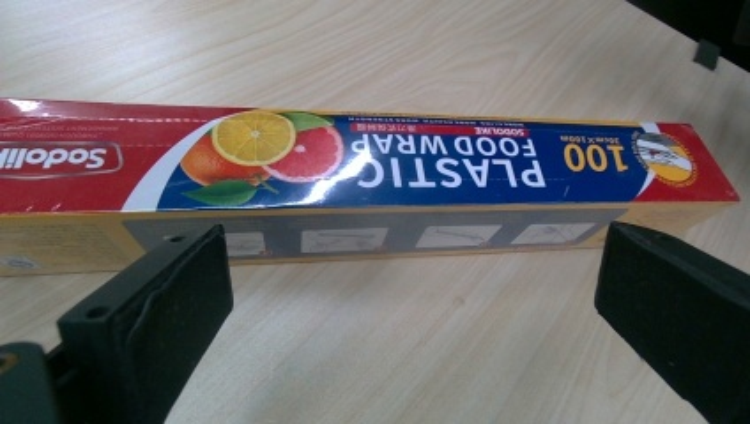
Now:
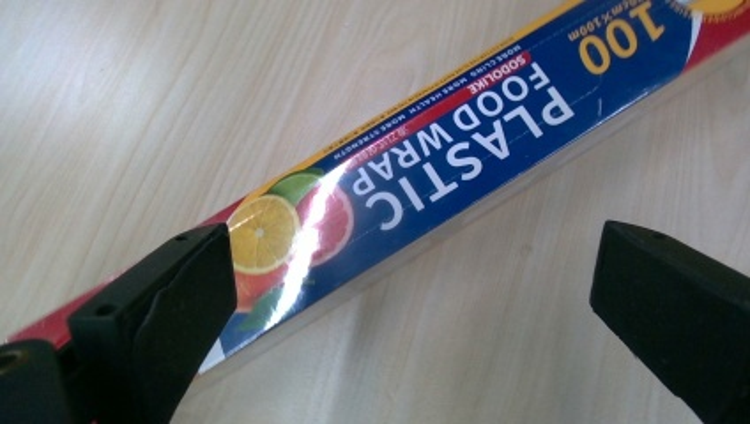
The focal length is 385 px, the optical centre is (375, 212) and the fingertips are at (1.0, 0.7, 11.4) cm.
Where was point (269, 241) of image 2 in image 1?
[259, 143]
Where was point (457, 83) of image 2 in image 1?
[467, 122]
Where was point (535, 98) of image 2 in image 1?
[521, 160]
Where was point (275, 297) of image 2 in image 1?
[235, 187]
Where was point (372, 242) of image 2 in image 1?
[345, 189]
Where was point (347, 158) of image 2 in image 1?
[358, 122]
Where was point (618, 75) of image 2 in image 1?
[587, 178]
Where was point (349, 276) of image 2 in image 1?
[313, 204]
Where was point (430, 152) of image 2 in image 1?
[425, 152]
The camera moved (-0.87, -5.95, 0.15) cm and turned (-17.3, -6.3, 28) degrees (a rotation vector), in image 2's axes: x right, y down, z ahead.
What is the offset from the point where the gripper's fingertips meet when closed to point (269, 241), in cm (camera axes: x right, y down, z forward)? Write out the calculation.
Same point in image 1: (259, 143)
Lens distortion: small
Corrected for the turn = (259, 143) rotated by (17.3, 6.3, -28) degrees = (247, 80)
Parallax in y = 80 − 241 = -161 px
Pixels from centre = 80 − 212 = -132 px
Depth = (focal length × move down − pixels from centre × move ahead) ÷ parallax = (385 × (-5.95) − (-132) × 0.15) ÷ (-161) = (-2290.75 − (-19.8)) ÷ (-161) = -2270.95 ÷ (-161) = 14.1 cm
Right of the camera = (x − centre x) × depth ÷ focal length = (269 − 375) × 14.1 ÷ 385 = -3.9 cm
Down from the camera = (y − centre y) × depth ÷ focal length = (241 − 212) × 14.1 ÷ 385 = 1.1 cm
From the fingertips = (right, down, depth) − fingertips = (-3.9, 1.1, 14.1) − (1.0, 0.7, 11.4) = (-4.9, 0.4, 2.7) cm
Between the fingers? no
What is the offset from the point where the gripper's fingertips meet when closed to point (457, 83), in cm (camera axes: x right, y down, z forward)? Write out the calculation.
Same point in image 1: (467, 122)
Lens distortion: small
Corrected for the turn = (467, 122) rotated by (17.3, 6.3, -28) degrees = (434, -67)
Parallax in y = -67 − 83 = -150 px
Pixels from centre = -67 − 212 = -279 px
Depth = (focal length × move down − pixels from centre × move ahead) ÷ parallax = (385 × (-5.95) − (-279) × 0.15) ÷ (-150) = (-2290.75 − (-41.85)) ÷ (-150) = -2248.9 ÷ (-150) = 15.0 cm
Right of the camera = (x − centre x) × depth ÷ focal length = (457 − 375) × 15.0 ÷ 385 = 3.2 cm
Down from the camera = (y − centre y) × depth ÷ focal length = (83 − 212) × 15.0 ÷ 385 = -5.0 cm
From the fingertips = (right, down, depth) − fingertips = (3.2, -5.0, 15.0) − (1.0, 0.7, 11.4) = (2.2, -5.7, 3.6) cm
Between the fingers? no
